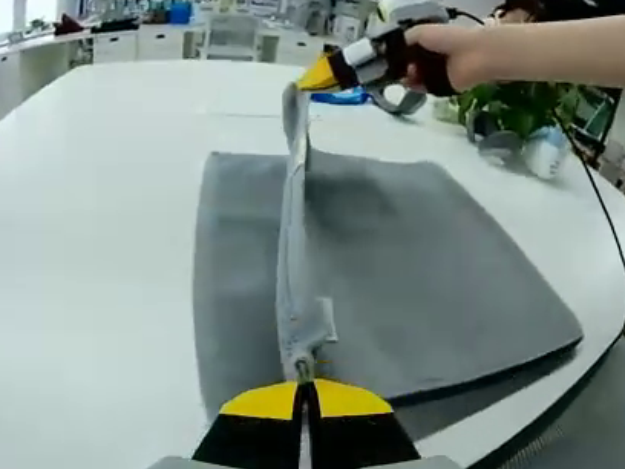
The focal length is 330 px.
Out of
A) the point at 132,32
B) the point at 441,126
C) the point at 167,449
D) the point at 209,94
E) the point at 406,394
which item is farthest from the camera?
the point at 132,32

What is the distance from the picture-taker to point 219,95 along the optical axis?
62.4cm

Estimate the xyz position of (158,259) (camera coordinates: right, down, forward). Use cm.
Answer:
(-12.6, 2.1, 24.5)

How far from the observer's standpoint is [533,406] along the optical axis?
19.0 cm

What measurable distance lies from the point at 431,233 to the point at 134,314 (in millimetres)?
308

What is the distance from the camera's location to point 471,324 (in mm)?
252

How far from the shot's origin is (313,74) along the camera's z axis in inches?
12.50

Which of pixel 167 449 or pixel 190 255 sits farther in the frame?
pixel 190 255

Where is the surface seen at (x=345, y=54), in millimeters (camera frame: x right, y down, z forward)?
(33, -182, 291)

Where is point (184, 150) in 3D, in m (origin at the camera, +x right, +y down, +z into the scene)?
(-0.171, -0.111, 0.400)

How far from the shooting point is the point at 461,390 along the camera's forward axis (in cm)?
20.1

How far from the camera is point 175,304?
0.216 metres

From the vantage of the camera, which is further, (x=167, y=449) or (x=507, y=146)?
(x=507, y=146)

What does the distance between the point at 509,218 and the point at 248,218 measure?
391mm

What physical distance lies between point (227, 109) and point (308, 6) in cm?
326.2

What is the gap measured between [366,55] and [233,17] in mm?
2715

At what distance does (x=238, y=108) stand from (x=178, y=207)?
33.9 centimetres

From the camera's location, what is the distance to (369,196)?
387 millimetres

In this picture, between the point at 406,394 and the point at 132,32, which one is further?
the point at 132,32

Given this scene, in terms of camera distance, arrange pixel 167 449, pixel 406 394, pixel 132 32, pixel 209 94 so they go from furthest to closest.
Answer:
1. pixel 132 32
2. pixel 209 94
3. pixel 406 394
4. pixel 167 449

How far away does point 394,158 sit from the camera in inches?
20.26

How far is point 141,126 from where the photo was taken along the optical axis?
44.3 cm

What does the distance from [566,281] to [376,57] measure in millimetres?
374
